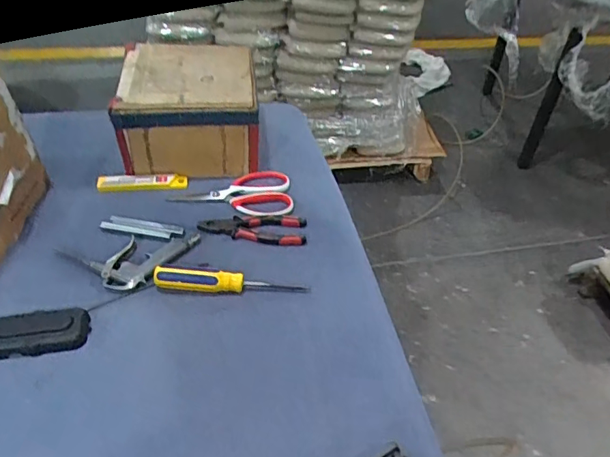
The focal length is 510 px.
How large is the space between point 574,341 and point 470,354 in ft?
1.076

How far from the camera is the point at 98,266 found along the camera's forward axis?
26.67 inches

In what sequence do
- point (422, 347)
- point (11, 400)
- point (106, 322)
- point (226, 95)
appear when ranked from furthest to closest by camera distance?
point (422, 347) > point (226, 95) > point (106, 322) > point (11, 400)

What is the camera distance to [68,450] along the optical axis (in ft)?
1.729

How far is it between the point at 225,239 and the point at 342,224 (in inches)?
7.14

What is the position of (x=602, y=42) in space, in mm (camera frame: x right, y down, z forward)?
(905, -566, 1555)

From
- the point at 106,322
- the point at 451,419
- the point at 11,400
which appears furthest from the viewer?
the point at 451,419

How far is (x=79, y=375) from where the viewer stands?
0.577m

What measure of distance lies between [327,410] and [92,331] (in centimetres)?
29.3

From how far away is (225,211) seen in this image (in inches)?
30.19

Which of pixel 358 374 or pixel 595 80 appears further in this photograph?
pixel 595 80

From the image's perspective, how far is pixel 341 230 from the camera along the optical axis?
75.9 cm

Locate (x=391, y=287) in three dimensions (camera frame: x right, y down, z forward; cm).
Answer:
(27.7, 18.8, 162.6)

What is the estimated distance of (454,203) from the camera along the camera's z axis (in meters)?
1.899

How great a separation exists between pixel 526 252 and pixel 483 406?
0.622 m

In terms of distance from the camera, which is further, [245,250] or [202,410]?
[245,250]

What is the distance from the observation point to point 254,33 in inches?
61.97

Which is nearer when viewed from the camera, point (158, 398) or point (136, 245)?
point (158, 398)

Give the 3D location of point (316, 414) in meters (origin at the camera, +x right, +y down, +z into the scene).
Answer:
(0.013, 0.204, 0.560)

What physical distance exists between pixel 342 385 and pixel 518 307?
1.191 meters

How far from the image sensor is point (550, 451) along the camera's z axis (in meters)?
1.298

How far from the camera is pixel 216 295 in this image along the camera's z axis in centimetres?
66.1

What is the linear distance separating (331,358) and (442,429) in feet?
2.797
